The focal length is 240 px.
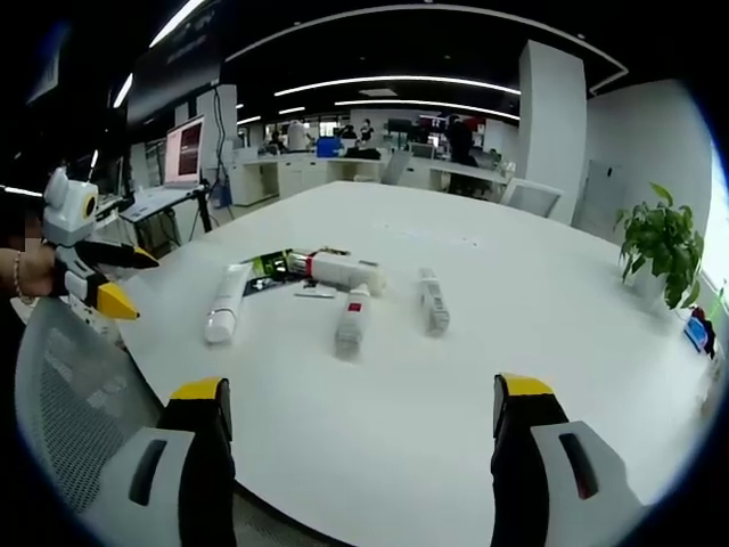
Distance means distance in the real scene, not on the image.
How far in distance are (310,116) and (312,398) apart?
6.36 m

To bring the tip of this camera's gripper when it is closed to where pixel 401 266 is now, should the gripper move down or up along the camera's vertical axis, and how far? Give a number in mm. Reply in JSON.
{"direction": "up", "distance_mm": 70}

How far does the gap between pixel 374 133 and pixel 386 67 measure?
74.17 inches

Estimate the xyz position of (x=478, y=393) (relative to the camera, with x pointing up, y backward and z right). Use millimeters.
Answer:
(-130, -215, 128)

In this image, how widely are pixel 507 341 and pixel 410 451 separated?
0.20m

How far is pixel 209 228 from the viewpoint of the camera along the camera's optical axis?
82.5cm

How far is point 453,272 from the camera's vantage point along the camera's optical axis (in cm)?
43.0

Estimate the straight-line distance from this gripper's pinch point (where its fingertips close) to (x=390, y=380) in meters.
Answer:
0.13

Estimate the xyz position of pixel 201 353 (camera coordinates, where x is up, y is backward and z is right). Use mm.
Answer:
(-105, -251, -209)

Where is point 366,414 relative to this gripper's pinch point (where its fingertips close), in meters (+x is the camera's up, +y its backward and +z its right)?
(-0.081, -0.077, -0.006)

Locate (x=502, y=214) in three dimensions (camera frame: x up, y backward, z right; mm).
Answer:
(235, -823, 566)

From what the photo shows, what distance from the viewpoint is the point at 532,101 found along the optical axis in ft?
5.18

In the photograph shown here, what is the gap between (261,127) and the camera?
4.76 metres

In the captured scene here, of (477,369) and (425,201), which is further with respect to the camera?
(425,201)

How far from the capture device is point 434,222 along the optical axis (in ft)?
2.22

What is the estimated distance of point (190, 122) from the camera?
53.4 centimetres

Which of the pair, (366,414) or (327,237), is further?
(327,237)

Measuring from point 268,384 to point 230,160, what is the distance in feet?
13.34

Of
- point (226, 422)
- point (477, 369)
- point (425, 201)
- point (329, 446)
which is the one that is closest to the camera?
point (226, 422)

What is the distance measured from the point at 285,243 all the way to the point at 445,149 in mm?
4885

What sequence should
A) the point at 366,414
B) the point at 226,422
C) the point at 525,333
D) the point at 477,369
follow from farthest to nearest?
the point at 525,333, the point at 477,369, the point at 366,414, the point at 226,422

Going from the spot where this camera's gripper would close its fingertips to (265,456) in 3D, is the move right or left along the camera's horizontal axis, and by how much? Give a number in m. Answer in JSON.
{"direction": "left", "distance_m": 0.096}

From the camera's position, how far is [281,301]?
1.161ft

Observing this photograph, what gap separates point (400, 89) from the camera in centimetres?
455.1

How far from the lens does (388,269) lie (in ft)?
1.45

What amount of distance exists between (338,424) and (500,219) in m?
0.85

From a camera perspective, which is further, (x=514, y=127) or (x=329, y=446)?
(x=514, y=127)
